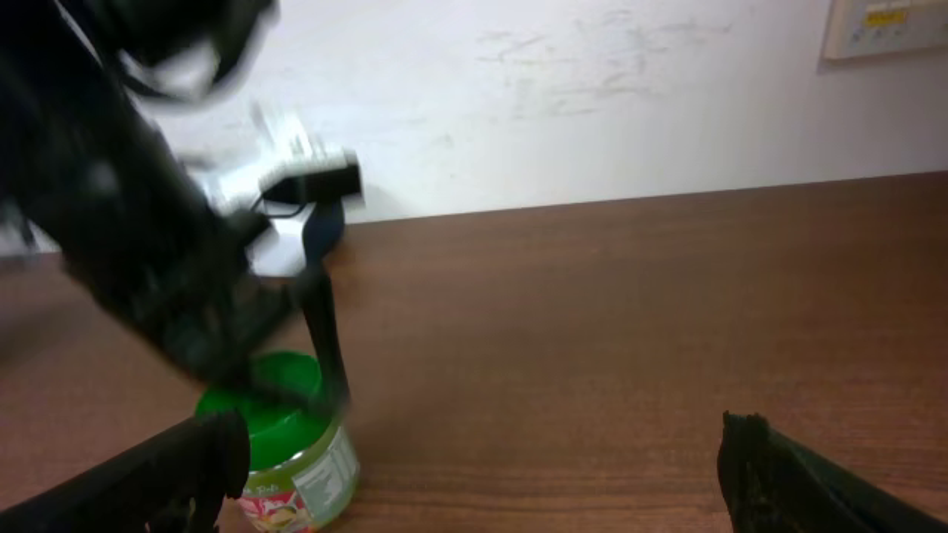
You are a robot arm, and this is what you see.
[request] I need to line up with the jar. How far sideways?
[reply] 0.084 metres to the left
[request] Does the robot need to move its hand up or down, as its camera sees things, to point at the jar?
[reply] Down
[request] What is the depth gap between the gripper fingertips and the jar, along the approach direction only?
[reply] Around 0.106 metres
